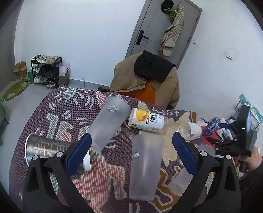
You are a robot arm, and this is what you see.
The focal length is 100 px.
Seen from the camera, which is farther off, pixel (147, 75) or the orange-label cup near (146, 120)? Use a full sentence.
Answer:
Comparing the orange-label cup near (146, 120) and pixel (147, 75), the more distant object is pixel (147, 75).
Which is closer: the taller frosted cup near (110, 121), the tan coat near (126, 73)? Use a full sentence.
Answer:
Comparing the taller frosted cup near (110, 121) with the tan coat near (126, 73), the nearer to the camera is the taller frosted cup.
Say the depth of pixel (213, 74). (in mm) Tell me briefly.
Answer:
The camera sees pixel (213, 74) at a depth of 831 mm.
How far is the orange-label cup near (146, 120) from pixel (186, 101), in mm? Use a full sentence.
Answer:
The vector from the orange-label cup near (146, 120) to pixel (186, 101) has a length of 1209 mm.
